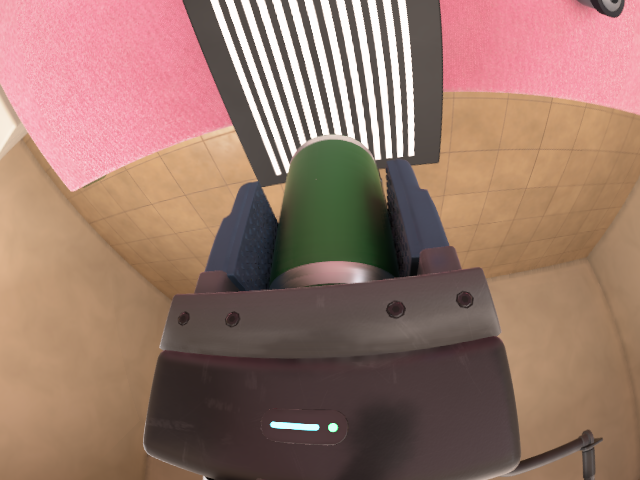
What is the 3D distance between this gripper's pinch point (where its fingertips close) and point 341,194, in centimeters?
1.6

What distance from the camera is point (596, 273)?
1.726 m

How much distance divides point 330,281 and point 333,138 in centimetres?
9.3

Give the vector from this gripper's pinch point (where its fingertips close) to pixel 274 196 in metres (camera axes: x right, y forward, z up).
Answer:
(-0.258, 1.335, 0.223)

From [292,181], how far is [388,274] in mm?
71

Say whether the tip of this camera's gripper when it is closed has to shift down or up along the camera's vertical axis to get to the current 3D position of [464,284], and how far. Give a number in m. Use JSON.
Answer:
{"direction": "down", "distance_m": 0.031}

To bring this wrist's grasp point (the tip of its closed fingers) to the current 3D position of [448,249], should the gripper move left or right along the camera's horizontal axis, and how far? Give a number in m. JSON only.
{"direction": "right", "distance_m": 0.035}

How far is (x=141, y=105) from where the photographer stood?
12.94 inches

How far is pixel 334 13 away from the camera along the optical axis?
0.167 metres

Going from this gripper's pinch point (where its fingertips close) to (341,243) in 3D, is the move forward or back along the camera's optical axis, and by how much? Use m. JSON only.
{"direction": "back", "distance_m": 0.033}

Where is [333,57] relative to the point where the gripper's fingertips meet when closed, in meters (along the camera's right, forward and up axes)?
(0.008, 0.070, 0.143)

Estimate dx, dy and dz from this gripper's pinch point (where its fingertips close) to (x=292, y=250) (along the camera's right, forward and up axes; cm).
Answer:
(-1.4, -2.8, -2.4)

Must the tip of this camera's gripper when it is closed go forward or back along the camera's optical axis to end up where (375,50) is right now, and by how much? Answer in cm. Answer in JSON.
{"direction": "forward", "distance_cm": 6.2}

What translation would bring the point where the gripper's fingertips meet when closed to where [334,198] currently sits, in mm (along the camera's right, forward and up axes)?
(2, -17, -2)

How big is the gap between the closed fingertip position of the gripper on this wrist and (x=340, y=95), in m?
0.155

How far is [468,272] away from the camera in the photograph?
0.062m

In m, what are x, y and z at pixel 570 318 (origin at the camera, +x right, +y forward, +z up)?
(2.326, 1.623, -0.729)

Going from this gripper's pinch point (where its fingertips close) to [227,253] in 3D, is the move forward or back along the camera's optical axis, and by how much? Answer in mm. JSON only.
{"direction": "back", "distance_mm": 36}

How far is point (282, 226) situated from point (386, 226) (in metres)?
0.047

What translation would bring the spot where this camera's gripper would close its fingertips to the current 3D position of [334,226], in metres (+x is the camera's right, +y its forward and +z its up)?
(0.002, -0.028, -0.015)
